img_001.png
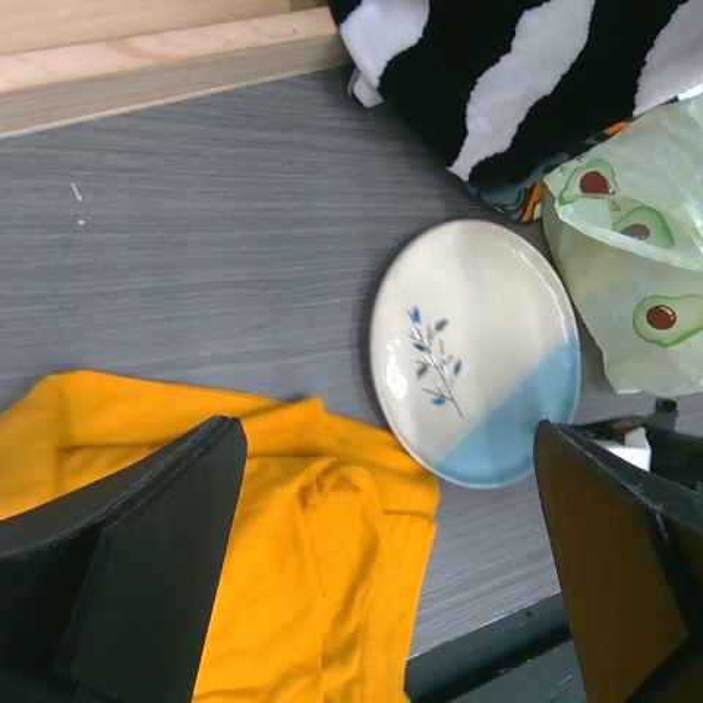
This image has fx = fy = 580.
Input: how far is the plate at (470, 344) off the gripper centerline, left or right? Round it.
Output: Looks like 6 cm right.
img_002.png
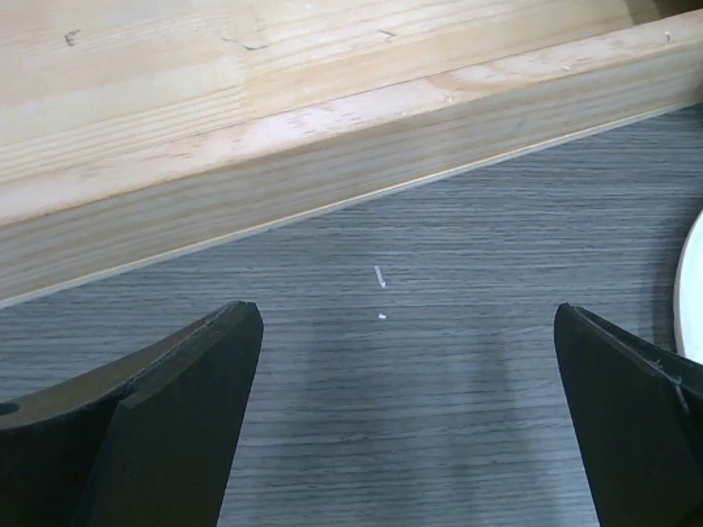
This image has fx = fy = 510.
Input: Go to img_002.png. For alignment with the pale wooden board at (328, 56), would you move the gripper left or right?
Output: The answer is left.
